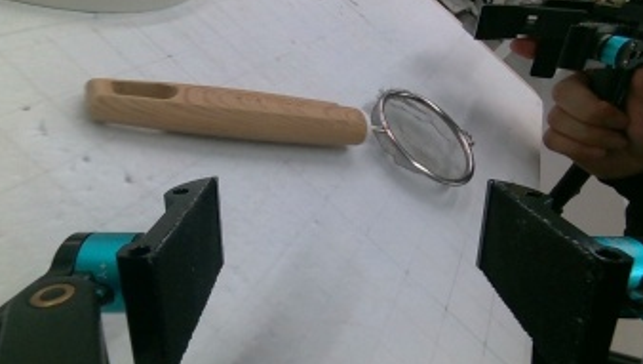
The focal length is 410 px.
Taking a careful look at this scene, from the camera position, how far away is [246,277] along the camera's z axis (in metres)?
0.139

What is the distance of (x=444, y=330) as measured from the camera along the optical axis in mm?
175

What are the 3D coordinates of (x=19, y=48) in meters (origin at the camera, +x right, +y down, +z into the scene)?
(-0.108, -0.048, 0.144)

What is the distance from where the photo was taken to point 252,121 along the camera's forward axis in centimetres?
16.6

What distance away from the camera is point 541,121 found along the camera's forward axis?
441 mm

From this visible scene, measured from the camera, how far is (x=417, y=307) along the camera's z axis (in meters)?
0.174

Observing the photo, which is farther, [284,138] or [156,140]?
[284,138]

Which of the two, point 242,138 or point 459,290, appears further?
point 459,290

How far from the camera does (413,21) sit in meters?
0.408

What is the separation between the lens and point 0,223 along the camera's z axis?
0.108 metres

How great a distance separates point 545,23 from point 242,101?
0.247 meters

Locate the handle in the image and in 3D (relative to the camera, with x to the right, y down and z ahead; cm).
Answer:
[223,111], at (-3.8, -2.7, 15.9)

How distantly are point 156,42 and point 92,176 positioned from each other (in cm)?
8.3

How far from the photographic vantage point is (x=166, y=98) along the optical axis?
0.153 meters

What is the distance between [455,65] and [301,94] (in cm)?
23.0

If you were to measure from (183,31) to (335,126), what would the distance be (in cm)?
8.9

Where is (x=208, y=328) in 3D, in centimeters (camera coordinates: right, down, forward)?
(-3.4, 4.4, 12.2)

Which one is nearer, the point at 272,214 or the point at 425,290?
the point at 272,214
